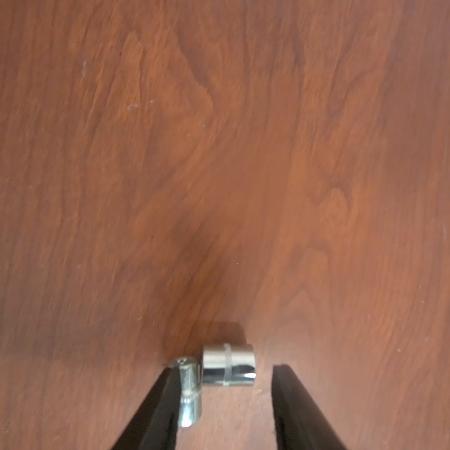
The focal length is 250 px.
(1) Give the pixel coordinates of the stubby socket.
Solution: (228, 365)
